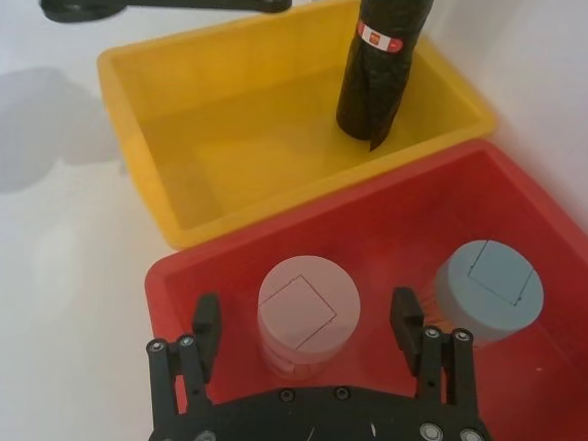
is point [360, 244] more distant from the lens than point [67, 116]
No.
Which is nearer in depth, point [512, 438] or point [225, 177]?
In this photo, of point [512, 438] and point [225, 177], the one closer to the camera is point [512, 438].
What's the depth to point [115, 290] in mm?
From the lens, point [115, 290] is about 273 millimeters away.
